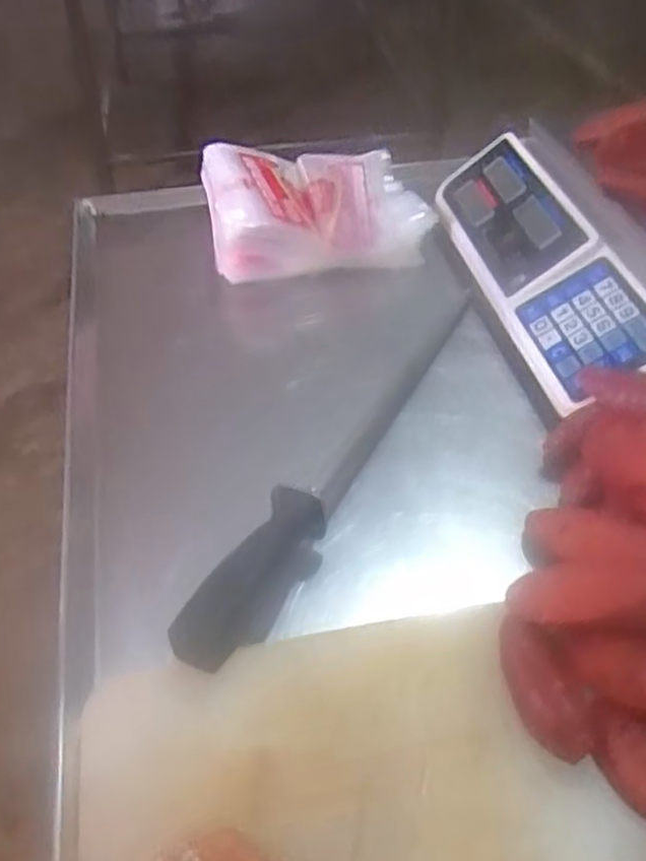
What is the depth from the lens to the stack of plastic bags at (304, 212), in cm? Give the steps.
Opposite edges: (211, 233), (433, 211)
Actual size across the line of sight ≈ 20.6 cm
Apparent size = sqrt((433 - 211)^2 + (233 - 211)^2) = 223 px
Focal length ≈ 800 px
Distance = focal length * actual size / apparent size = 800 * 20.6 / 223 = 73.9 cm
